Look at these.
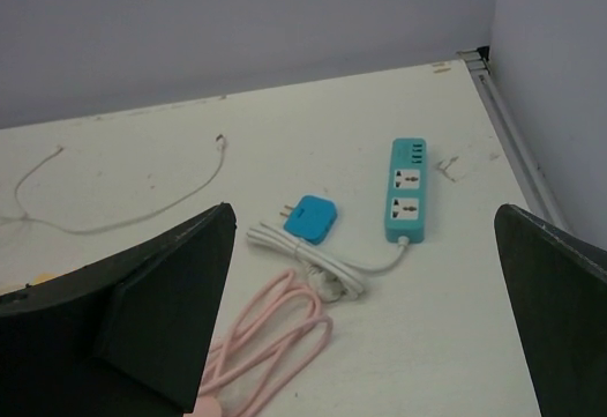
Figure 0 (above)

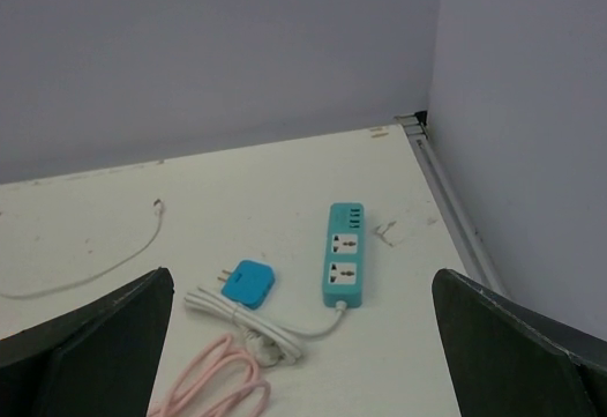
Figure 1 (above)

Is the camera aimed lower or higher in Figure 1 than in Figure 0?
higher

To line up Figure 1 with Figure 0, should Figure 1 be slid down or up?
up

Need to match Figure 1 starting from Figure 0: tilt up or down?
up

